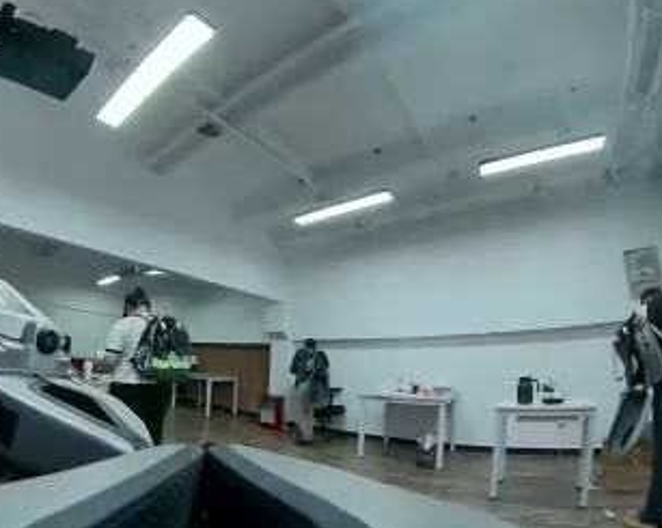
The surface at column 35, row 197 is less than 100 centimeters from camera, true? No.
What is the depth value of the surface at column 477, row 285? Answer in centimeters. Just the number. 464.5
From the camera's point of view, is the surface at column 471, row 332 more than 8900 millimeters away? No.
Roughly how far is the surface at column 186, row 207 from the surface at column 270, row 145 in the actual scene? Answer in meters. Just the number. 1.546
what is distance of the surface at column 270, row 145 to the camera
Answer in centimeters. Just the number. 368.5
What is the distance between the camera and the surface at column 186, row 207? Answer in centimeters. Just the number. 423.8
